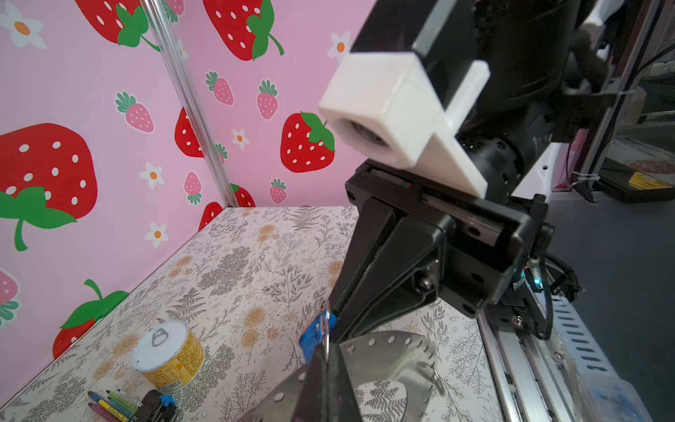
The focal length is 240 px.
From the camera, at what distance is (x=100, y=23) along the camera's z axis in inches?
20.38

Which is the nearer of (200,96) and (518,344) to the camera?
(518,344)

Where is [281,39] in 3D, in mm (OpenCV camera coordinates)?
(-112, -416, 575)

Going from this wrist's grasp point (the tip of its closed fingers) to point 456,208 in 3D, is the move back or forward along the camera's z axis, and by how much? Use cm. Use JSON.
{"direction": "forward", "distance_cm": 2.7}

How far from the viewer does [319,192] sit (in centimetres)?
77.5

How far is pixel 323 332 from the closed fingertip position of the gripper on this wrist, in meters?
0.019

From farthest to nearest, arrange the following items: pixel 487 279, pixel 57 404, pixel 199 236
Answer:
pixel 199 236
pixel 57 404
pixel 487 279

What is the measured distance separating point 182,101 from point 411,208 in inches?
32.51

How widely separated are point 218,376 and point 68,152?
513 millimetres

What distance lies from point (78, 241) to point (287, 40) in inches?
24.36

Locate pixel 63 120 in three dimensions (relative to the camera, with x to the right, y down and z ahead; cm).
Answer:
(-52.1, -18.9, 46.5)

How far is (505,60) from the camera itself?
12.1 centimetres

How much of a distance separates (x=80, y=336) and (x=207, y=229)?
13.47 inches

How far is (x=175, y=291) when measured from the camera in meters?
0.525

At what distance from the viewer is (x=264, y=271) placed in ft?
1.740

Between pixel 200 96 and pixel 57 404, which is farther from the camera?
pixel 200 96

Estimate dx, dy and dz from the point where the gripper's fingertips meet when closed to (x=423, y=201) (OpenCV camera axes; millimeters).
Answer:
(54, -61, 37)

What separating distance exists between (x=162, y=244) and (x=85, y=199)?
195 mm

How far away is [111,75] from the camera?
539mm

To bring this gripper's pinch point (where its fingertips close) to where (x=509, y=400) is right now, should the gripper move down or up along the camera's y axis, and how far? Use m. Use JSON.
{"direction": "down", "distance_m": 0.146}

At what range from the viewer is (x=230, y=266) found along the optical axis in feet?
1.847

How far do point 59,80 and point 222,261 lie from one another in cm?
45.6

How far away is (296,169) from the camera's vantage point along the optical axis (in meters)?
0.756

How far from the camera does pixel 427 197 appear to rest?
13.0 centimetres

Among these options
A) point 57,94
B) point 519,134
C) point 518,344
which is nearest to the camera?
point 519,134

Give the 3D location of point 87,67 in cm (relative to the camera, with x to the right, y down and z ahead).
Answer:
(-50.8, -30.8, 49.8)

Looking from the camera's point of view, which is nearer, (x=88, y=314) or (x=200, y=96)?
(x=88, y=314)
